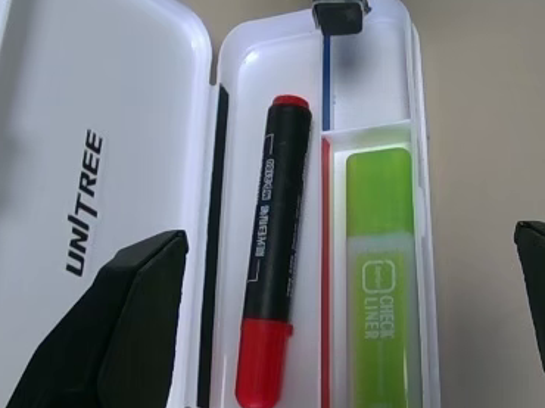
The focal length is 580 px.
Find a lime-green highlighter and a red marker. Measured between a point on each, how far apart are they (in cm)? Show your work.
Lime-green highlighter: pixel (383, 327), depth ≈ 21.6 cm
Red marker: pixel (265, 327), depth ≈ 21.9 cm
Difference across the image ≈ 4.4 cm
Depth difference = 21.9 − 21.6 = 0.3 cm
Straight-line distance = √(difference across the image² + depth difference²) = √(4.4² + 0.3²) = 4.4 cm
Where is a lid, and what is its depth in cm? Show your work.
Position in the image: (379, 180)
Opposite edges: (380, 149), (380, 233)
Span in the image = 233 − 149 = 84 px
Real span ≈ 3.5 cm
Depth = focal length × real span ÷ span in the image = 580 × 3.5 ÷ 84 = 24.2 cm
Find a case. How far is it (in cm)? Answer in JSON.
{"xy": [105, 143], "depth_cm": 21.4}
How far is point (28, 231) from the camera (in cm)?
18.3
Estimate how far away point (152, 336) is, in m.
0.104
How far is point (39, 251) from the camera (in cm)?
18.5
